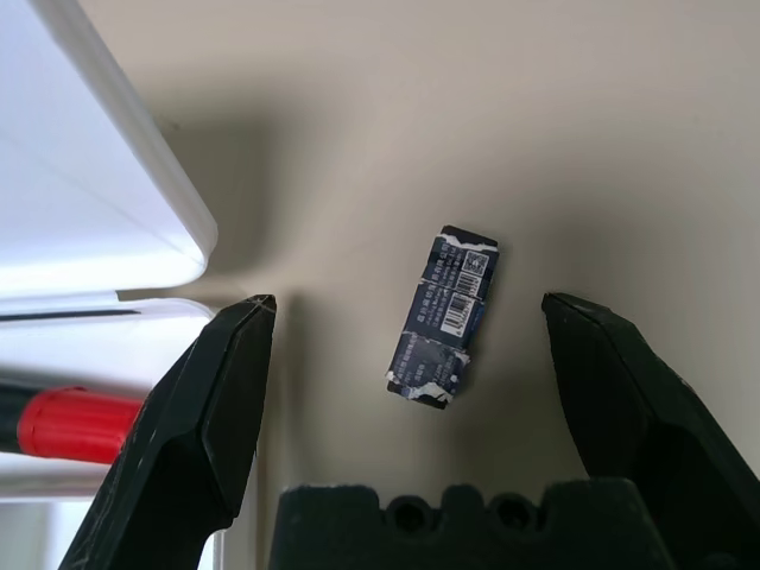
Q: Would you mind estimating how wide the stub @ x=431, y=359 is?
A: 1.7 centimeters
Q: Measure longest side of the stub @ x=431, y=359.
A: 4.6 centimeters
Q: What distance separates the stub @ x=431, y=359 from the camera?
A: 11.7 centimeters
